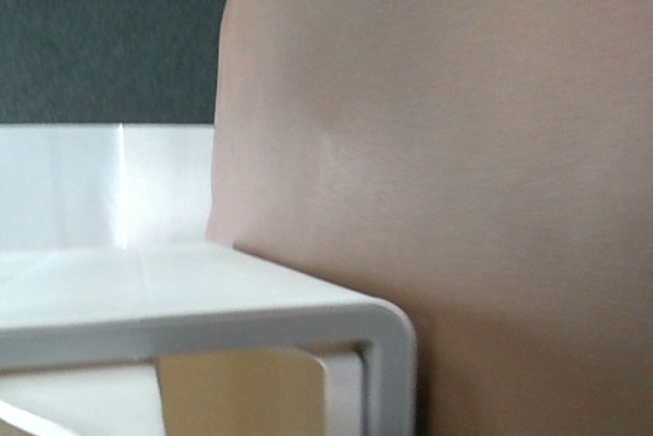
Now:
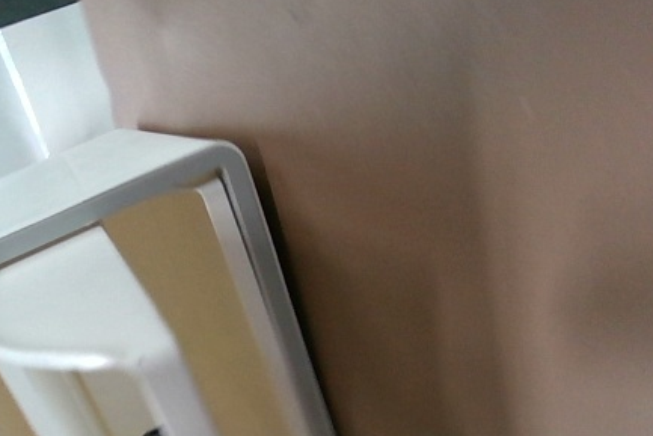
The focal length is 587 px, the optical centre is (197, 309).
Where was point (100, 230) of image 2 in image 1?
[151, 372]
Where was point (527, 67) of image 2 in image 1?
out of view
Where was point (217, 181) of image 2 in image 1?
[355, 358]
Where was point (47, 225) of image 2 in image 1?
[73, 337]
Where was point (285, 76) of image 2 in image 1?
[583, 232]
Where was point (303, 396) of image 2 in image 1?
out of view
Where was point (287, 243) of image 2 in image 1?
out of view
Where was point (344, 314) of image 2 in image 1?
out of view
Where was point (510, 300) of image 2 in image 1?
out of view
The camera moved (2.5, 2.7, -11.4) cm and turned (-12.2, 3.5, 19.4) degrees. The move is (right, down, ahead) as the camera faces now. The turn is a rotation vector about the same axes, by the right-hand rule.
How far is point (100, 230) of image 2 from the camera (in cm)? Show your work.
Same point in image 1: (151, 372)
Lens distortion: small
Without the rotation = (151, 372) rotated by (12.2, -3.5, -19.4) degrees = (118, 267)
Disparity in y = 267 - 230 = 37 px
Pixels from centre = 267 - 309 = -42 px
Depth = (focal length * move down - pixels from centre * move ahead) / disparity = (587 * 2.7 - (-42) * (-11.4)) / 37 = (1584.9 - 478.8) / 37 = 1106.1 / 37 = 29.9 cm
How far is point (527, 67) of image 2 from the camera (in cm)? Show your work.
Same point in image 1: out of view, so can't triangulate
Estimated depth ~ 12.0 cm
